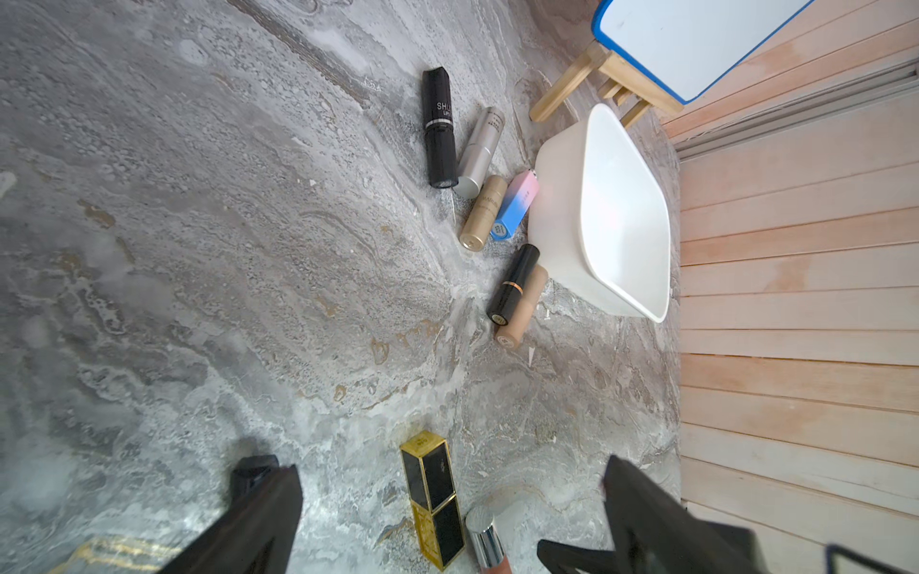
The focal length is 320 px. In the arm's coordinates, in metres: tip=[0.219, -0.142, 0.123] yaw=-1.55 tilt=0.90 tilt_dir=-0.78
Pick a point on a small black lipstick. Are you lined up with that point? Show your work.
Small black lipstick: at (435, 78)
Going straight down, the gripper lands at: (316, 410)
Gap right in the image: about 0.065 m
Gap up in the image: about 0.206 m
Image right, in the arm's axes = (cos(yaw), sin(yaw)) = (cos(-1.55), sin(-1.55)) = (0.021, -1.000)
Image up, in the arm's axes = (-sin(yaw), cos(yaw)) = (1.000, 0.021)
Move = gap right * image right + gap up * image up = 0.065 * (0.021, -1.000) + 0.206 * (1.000, 0.021) = (0.207, -0.061) m
New position = tip + move = (0.219, -0.142) + (0.207, -0.061) = (0.426, -0.203) m
Length of the move = sqrt(0.207^2 + (-0.061)^2) = 0.216 m
Lined up (within 0.02 m)? 0.216 >= 0.02, so no
